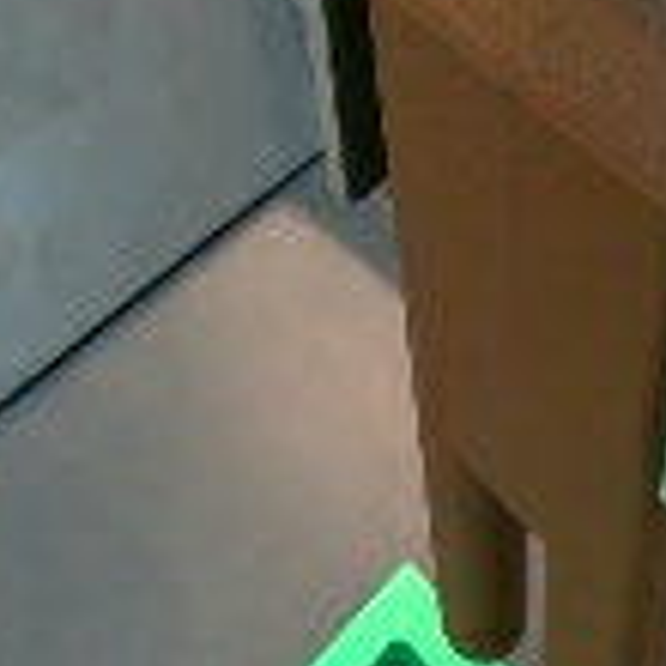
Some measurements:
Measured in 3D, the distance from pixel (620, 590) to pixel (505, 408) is 0.03 m.
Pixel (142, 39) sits 0.58 m from the camera.
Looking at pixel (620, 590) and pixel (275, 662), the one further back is pixel (275, 662).
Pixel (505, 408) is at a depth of 0.16 m.
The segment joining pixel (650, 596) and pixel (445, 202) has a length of 0.06 m.
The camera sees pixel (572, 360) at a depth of 0.13 m.
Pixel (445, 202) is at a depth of 0.14 m.
